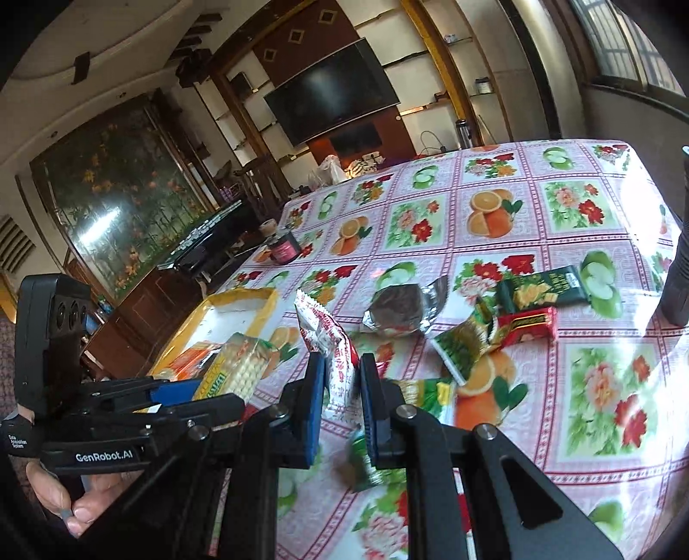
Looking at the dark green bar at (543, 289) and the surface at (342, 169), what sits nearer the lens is the dark green bar at (543, 289).
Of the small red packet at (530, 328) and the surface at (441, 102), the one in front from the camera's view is the small red packet at (530, 328).
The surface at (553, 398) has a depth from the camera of 13 cm.
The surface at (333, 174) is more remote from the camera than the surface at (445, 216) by 185 cm.
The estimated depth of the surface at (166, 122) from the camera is 243 cm.
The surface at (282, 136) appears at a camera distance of 249 cm.
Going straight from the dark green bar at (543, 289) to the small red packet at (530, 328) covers 5 cm.
